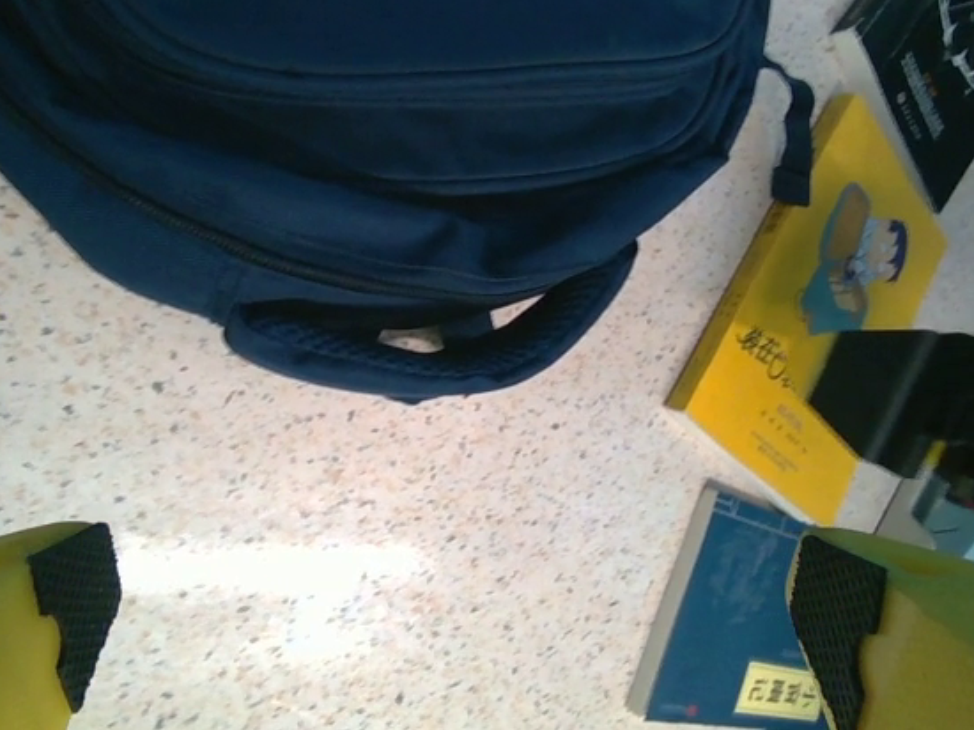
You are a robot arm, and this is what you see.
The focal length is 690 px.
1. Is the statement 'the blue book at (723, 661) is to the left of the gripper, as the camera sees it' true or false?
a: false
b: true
a
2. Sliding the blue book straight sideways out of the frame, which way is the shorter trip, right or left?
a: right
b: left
a
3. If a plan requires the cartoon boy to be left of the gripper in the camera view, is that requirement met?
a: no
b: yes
a
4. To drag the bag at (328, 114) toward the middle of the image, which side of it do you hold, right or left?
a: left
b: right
b
